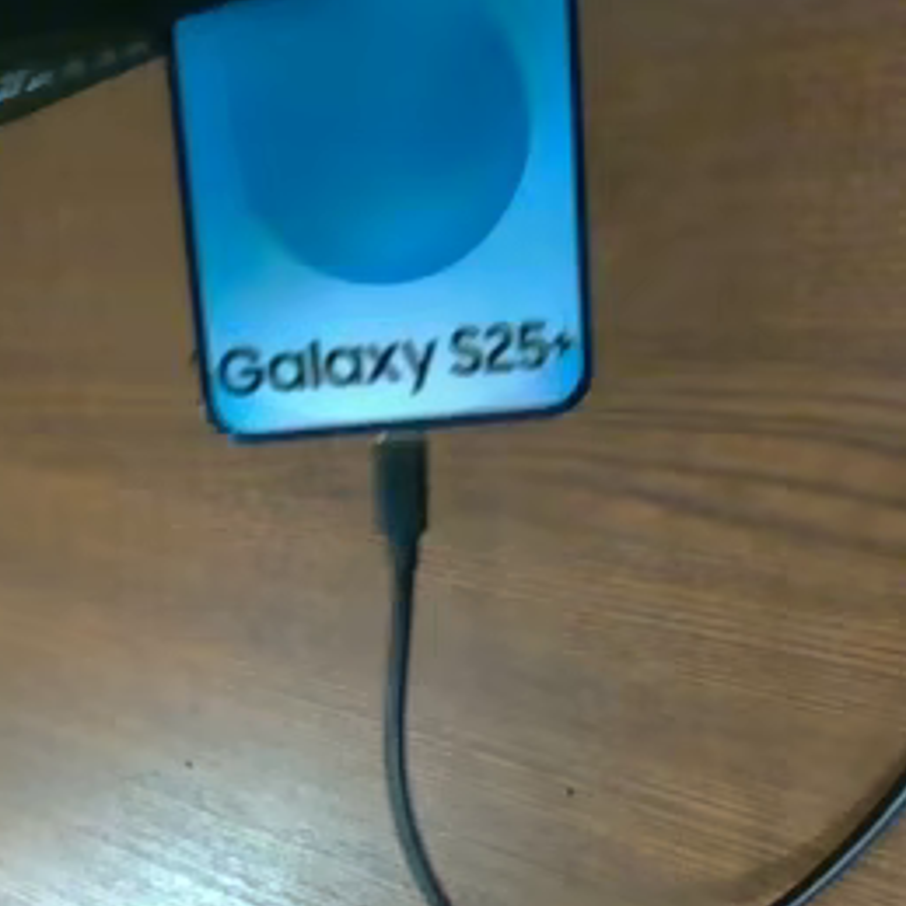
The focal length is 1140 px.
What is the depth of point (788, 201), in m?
0.265
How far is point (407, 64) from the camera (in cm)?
20.4
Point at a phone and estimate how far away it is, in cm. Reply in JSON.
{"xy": [376, 103], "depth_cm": 20.6}
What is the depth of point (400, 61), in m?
0.204
